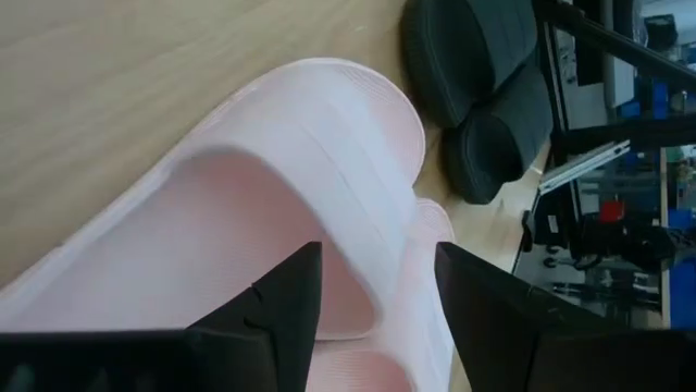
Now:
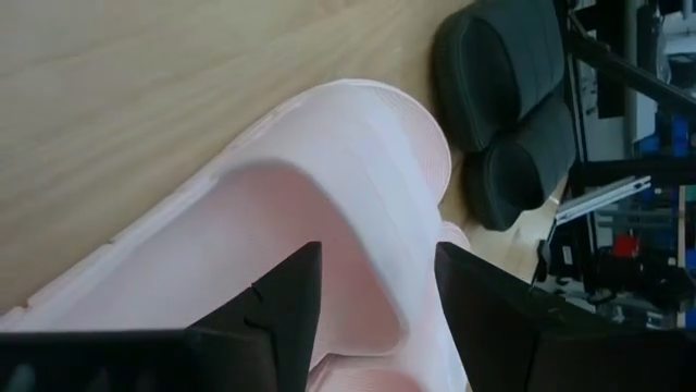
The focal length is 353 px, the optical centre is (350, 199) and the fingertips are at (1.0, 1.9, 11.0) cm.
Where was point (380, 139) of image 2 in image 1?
[344, 119]
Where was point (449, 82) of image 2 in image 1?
[419, 56]
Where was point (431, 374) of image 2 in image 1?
[411, 352]
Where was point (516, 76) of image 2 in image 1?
[488, 48]
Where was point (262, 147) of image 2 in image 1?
[217, 134]
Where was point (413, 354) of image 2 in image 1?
[391, 333]
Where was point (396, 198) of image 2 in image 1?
[364, 178]
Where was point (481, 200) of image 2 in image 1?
[460, 176]
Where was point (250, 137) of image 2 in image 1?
[205, 125]
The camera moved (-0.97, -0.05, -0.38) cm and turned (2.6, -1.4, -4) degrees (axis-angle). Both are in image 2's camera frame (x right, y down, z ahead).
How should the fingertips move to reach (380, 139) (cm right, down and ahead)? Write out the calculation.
Same point in image 1: (344, 119)
Lens distortion: small
With the camera's turn undone = (344, 119) rotated by (-2.6, 1.4, 4) degrees = (358, 136)
Disparity in x = 358 - 380 = -22 px
Pixels from centre = 358 - 350 = 8 px
Depth = (focal length * move right - pixels from centre * move ahead) / disparity = (353 * (-0.97) - 8 * (-0.38)) / (-22) = (-342.41 - (-3.04)) / (-22) = -339.37 / (-22) = 15.4 cm
Right of the camera = (x - centre x) * depth / focal length = (380 - 350) * 15.4 / 353 = 1.3 cm
Down from the camera = (y - centre y) * depth / focal length = (139 - 199) * 15.4 / 353 = -2.6 cm
From the fingertips = (right, down, depth) - fingertips = (1.3, -2.6, 15.4) - (1.0, 1.9, 11.0) = (0.3, -4.5, 4.4) cm
Would the fingertips close on that exact spot? no
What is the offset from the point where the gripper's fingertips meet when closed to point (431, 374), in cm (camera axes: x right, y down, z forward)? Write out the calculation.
Same point in image 1: (411, 352)
Lens distortion: small
With the camera's turn undone = (411, 352) rotated by (-2.6, 1.4, 4) degrees = (410, 376)
Disparity in x = 410 - 431 = -21 px
Pixels from centre = 410 - 350 = 60 px
Depth = (focal length * move right - pixels from centre * move ahead) / disparity = (353 * (-0.97) - 60 * (-0.38)) / (-21) = (-342.41 - (-22.8)) / (-21) = -319.61 / (-21) = 15.2 cm
Right of the camera = (x - centre x) * depth / focal length = (431 - 350) * 15.2 / 353 = 3.5 cm
Down from the camera = (y - centre y) * depth / focal length = (374 - 199) * 15.2 / 353 = 7.5 cm
From the fingertips = (right, down, depth) - fingertips = (3.5, 7.5, 15.2) - (1.0, 1.9, 11.0) = (2.5, 5.6, 4.2) cm
Would the fingertips close on that exact spot? no
